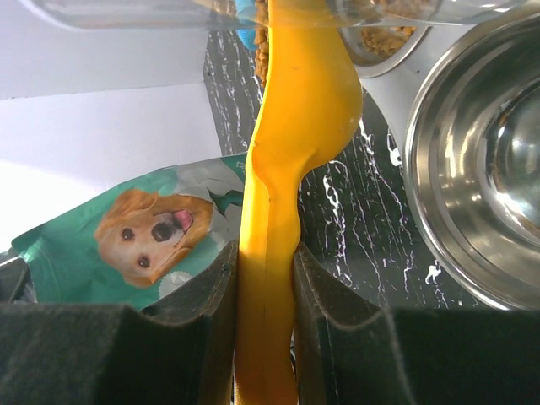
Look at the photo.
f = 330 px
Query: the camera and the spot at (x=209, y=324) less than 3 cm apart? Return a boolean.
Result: false
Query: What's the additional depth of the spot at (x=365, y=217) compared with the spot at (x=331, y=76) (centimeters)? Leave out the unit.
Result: 20.9
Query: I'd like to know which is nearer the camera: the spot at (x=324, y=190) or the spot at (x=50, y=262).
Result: spot at (x=50, y=262)
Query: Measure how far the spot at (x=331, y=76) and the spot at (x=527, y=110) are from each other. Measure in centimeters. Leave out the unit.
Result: 11.0
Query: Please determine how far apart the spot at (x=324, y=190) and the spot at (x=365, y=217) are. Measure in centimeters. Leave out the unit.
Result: 8.4
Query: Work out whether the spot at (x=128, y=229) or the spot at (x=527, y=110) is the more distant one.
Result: spot at (x=128, y=229)
